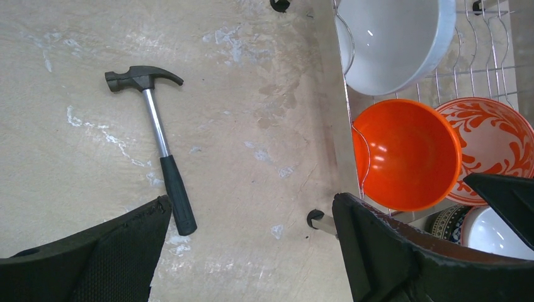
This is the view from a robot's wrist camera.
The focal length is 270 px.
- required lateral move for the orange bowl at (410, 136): right
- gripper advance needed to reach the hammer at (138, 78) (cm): 13.1
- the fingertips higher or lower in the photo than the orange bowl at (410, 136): lower
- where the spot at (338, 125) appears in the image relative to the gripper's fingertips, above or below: above
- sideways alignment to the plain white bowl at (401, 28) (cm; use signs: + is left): -12.7
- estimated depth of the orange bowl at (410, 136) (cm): 27.6
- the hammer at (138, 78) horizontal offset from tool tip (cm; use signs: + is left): 11.2
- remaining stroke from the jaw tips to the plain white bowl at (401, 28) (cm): 16.8
